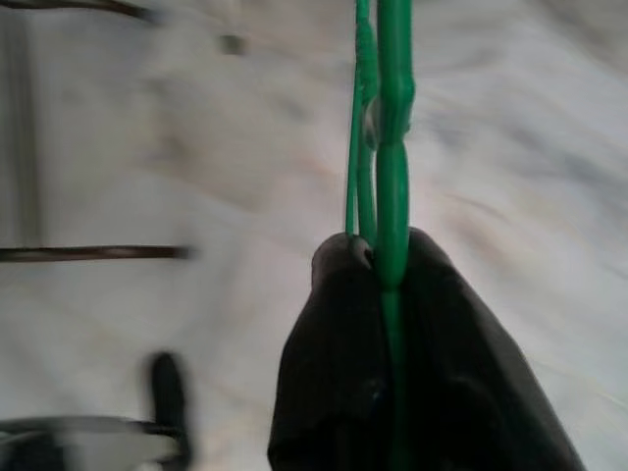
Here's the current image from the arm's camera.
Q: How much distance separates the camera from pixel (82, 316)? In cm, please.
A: 74.5 centimetres
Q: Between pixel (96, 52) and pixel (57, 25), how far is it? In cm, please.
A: 10.8 centimetres
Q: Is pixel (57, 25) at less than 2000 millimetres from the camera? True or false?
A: True
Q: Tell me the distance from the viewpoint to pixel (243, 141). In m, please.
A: 0.752 metres
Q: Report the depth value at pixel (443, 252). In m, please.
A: 0.072 metres
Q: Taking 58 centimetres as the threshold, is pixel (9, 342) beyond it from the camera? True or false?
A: True
